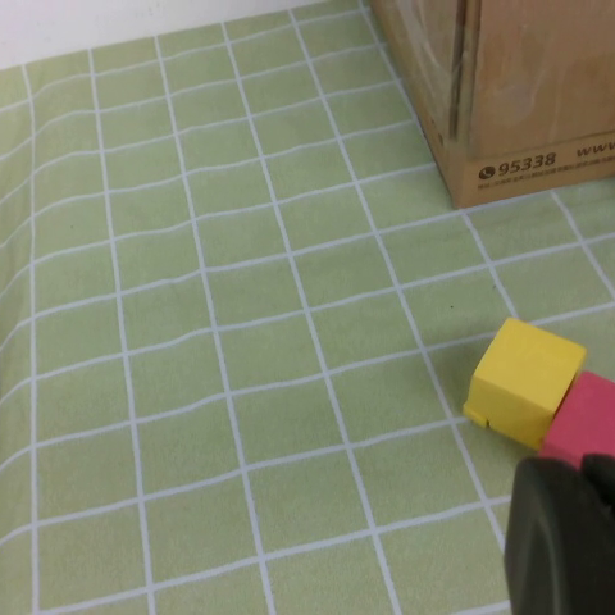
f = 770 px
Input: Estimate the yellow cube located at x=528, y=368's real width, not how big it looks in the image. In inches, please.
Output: I'd say 1.4 inches.
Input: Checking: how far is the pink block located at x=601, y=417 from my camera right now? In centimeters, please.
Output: Approximately 30.7 centimeters.
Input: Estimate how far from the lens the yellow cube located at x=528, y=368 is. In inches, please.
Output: 12.8 inches from the camera.
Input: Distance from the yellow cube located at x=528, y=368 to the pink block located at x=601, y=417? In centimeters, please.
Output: About 3.4 centimeters, straight-line.
